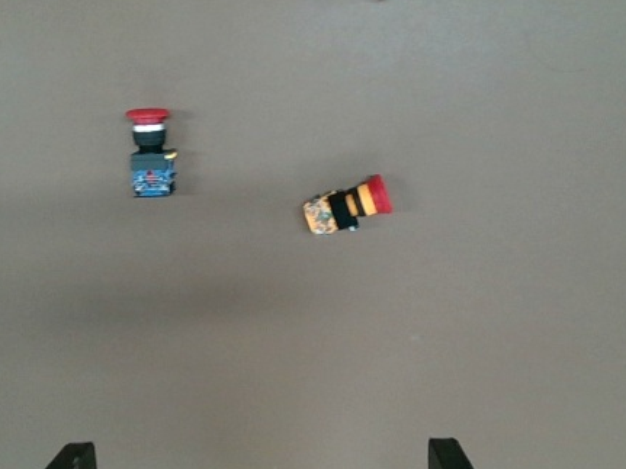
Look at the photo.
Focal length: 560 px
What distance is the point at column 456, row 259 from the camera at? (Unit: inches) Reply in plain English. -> Roughly 21.8in.
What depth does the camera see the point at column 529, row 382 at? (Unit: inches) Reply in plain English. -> The depth is 23.1in.
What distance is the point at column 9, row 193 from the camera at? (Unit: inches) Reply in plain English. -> 21.1in, roughly.
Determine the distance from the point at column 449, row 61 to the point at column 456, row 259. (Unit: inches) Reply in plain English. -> I'd say 7.3in.
